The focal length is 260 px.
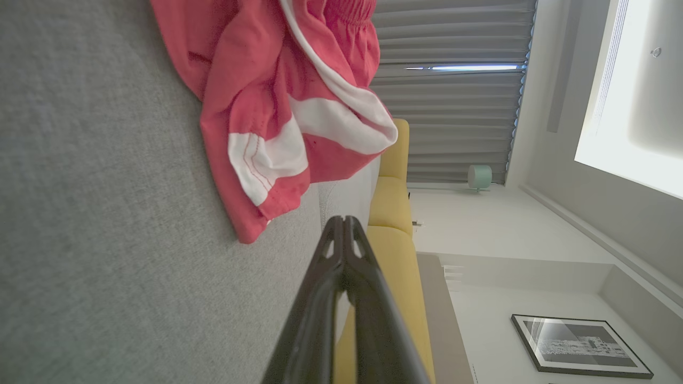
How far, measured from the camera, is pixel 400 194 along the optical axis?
236.3cm

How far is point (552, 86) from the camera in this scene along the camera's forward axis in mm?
3018

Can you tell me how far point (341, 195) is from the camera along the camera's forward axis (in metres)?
0.759

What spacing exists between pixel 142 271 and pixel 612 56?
11.101ft

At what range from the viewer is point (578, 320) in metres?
1.618

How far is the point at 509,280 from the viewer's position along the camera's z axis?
1.974 m

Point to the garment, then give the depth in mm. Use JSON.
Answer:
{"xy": [277, 106], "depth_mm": 154}

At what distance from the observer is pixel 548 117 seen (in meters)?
3.096

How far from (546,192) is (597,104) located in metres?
1.092

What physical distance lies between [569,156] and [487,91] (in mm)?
1212

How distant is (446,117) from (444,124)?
0.090 m

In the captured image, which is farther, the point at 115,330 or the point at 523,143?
the point at 523,143

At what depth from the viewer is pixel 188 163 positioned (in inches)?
5.53

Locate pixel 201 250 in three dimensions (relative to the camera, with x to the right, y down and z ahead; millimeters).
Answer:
(-82, 27, 152)

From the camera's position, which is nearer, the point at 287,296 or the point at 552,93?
the point at 287,296

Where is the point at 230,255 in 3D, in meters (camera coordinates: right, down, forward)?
(-0.076, 0.035, 0.178)

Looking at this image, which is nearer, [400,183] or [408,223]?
[408,223]

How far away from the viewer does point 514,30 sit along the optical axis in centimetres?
294.8
